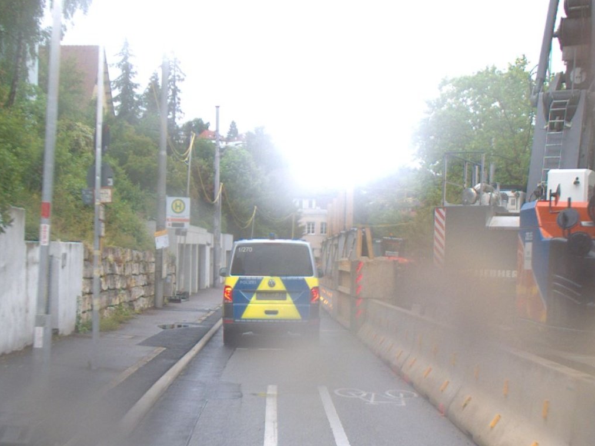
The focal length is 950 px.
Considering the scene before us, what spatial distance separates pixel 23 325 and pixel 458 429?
24.2ft

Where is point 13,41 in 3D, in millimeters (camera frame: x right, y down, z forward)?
(-9271, -5655, 30744)

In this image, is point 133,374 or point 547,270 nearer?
point 547,270

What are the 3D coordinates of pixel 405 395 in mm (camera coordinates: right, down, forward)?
(1250, 1895, 10957)

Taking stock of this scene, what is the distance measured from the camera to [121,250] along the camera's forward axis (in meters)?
24.3

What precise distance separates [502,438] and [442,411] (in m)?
2.11

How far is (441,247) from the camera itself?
19831 millimetres

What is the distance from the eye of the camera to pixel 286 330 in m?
16.9

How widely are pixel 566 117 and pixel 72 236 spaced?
11640 millimetres

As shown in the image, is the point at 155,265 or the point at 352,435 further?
the point at 155,265

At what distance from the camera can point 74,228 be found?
21.1 meters

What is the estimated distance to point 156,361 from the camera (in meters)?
13.4

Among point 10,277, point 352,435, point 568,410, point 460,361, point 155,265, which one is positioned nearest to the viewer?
point 568,410

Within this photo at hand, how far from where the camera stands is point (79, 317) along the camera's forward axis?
58.8ft

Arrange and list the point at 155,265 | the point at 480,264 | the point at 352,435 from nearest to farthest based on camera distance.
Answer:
1. the point at 352,435
2. the point at 480,264
3. the point at 155,265

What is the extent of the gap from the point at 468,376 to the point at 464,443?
68.5 inches

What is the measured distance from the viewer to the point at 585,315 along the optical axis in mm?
8314

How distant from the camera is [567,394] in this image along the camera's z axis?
6.76 meters

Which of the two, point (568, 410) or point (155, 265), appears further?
point (155, 265)

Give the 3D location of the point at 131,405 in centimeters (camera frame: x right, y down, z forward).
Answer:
(-164, 173, 928)

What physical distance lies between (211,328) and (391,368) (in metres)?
7.23

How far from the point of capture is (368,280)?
67.1 ft

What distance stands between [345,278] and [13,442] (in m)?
19.4
